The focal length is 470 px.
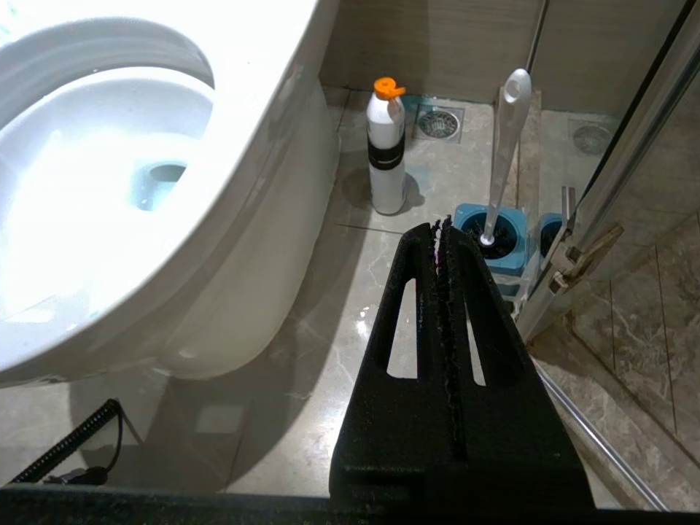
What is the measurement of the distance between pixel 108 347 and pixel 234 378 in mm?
379

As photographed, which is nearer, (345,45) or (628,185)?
(628,185)

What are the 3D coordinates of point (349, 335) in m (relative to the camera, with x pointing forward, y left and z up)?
(0.773, 0.000, -0.121)

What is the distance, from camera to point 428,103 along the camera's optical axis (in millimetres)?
1020

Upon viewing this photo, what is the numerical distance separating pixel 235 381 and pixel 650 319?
0.671 m

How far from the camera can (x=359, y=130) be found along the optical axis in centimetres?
99.2

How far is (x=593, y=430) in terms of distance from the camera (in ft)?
2.013

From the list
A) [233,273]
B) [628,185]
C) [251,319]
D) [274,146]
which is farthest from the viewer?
[251,319]

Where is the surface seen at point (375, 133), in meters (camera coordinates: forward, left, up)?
(0.706, -0.039, 0.195)

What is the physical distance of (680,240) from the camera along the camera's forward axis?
0.784 metres

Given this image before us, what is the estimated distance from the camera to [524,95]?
391 millimetres

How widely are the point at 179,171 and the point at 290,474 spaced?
0.455 meters

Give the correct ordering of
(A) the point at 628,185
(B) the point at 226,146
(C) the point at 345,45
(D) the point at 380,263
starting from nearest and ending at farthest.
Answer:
(A) the point at 628,185 → (B) the point at 226,146 → (D) the point at 380,263 → (C) the point at 345,45

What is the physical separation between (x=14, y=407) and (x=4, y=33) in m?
0.549

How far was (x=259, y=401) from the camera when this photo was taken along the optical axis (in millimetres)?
735

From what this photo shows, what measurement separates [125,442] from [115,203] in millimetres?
360

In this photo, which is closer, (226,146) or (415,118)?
(226,146)

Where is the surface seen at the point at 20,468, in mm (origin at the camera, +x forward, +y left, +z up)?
(718, 481, -302)

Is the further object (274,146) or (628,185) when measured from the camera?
(274,146)

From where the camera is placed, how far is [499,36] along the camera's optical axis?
0.860 m

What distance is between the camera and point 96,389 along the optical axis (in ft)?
2.523

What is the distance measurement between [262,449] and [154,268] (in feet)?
1.385

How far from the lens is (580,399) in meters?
0.640
